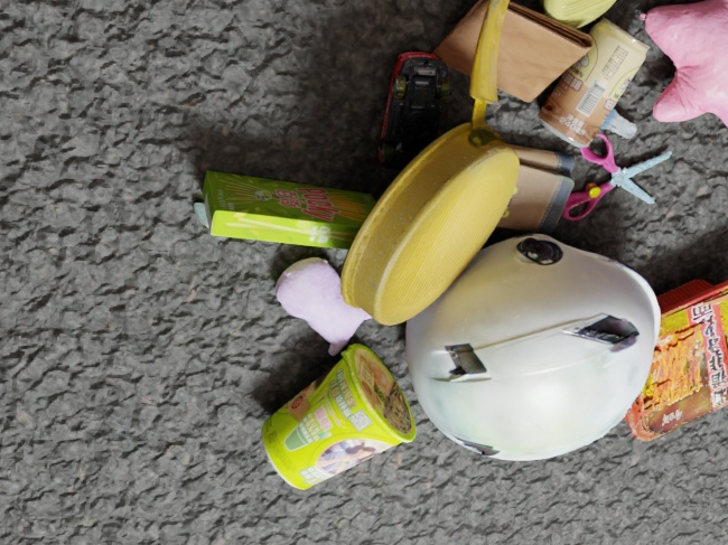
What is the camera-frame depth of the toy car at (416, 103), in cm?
93.6
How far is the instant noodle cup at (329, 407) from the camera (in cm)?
101.7
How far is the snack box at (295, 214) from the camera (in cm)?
91.6
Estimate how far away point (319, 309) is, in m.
0.971
